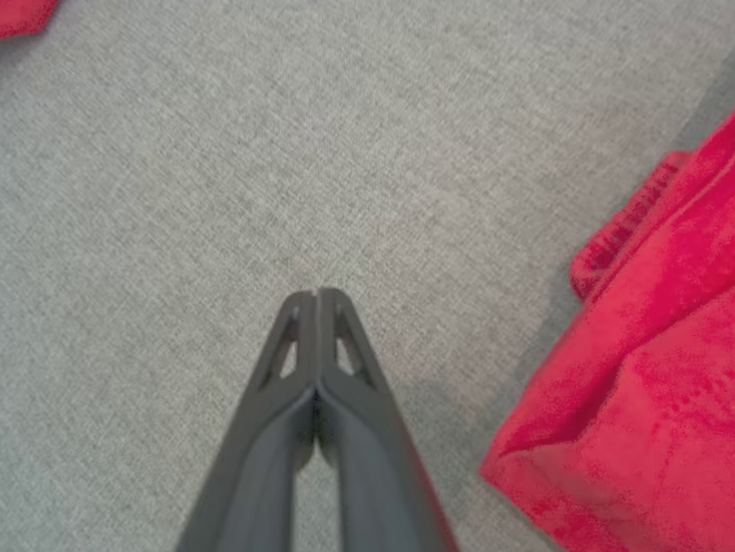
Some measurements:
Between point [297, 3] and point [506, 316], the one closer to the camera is point [506, 316].
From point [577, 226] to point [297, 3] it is 12.0 cm.
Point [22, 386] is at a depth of 18.2 cm.
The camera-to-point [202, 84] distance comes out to 18.7 cm.
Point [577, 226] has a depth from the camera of 16.1 cm.
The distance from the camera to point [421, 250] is 16.5 cm.
